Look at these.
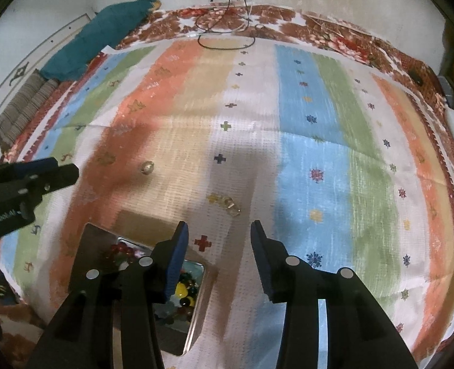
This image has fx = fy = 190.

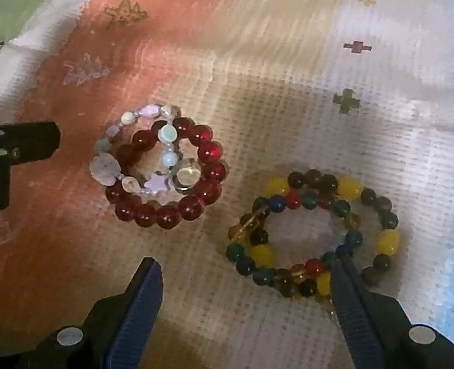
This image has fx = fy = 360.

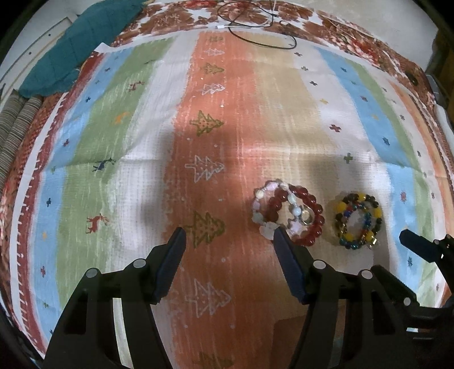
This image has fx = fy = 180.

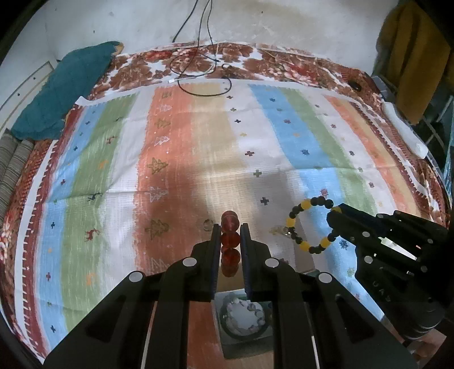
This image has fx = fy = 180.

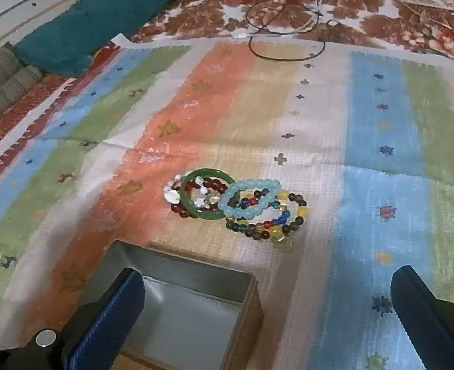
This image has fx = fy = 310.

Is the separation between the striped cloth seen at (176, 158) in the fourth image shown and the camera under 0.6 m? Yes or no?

yes

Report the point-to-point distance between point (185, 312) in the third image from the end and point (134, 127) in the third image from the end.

The distance is about 0.241 m.

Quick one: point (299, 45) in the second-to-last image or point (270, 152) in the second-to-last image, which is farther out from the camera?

It would be point (299, 45) in the second-to-last image.

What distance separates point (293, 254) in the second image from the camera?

Maybe 0.190 m.

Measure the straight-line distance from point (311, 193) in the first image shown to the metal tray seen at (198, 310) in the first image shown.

~0.198 m

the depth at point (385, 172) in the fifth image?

Roughly 0.361 m from the viewpoint.

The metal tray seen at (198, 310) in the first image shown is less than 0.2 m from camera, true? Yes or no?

yes

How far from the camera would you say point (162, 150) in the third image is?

It's 0.199 m away.

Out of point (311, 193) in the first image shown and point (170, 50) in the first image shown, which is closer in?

Point (311, 193) in the first image shown is closest.

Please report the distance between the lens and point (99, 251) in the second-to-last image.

That's 0.226 m.

